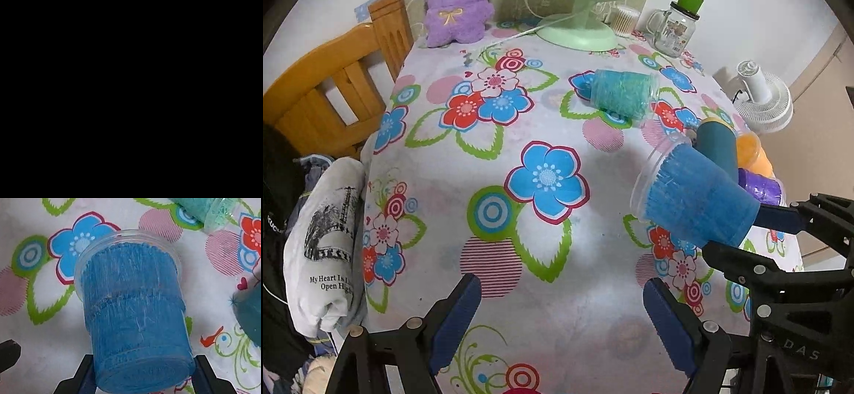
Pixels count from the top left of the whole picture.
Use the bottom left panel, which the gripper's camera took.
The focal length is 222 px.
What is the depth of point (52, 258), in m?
0.238
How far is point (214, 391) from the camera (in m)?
0.082
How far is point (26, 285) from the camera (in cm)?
22.8
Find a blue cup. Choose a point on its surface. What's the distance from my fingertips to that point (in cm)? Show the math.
Where the fingertips would meet: pixel (147, 364), depth ~ 12.9 cm
Blue cup: pixel (132, 317), depth ~ 10.1 cm
Forward = object depth - fingertip depth = 10.1 - 12.9 = -2.8 cm
Right of the fingertips ~ -0.7 cm
Down from the fingertips ~ -3.0 cm
Total distance = sqrt(forward**2 + right**2 + down**2) = sqrt((-2.8)**2 + (-0.7)**2 + (-3.0)**2) = 4.2 cm
